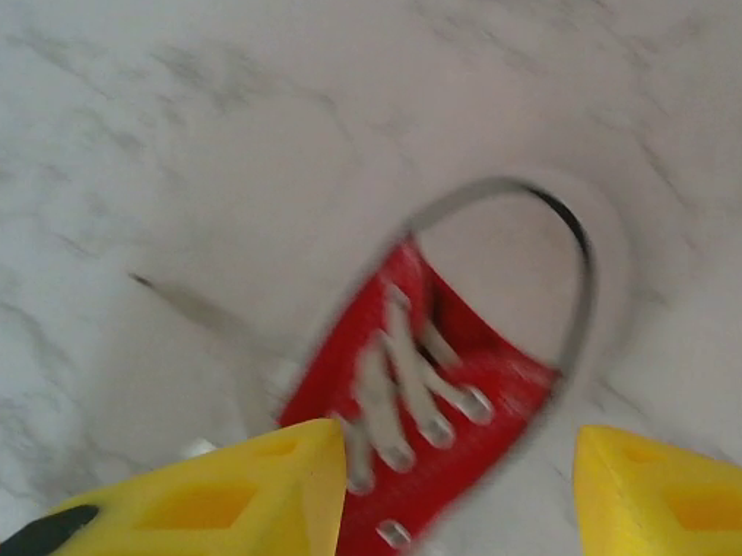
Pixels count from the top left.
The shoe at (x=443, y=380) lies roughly 92mm from the fingertips.
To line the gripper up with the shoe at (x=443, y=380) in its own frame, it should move 6mm left and 48mm down.
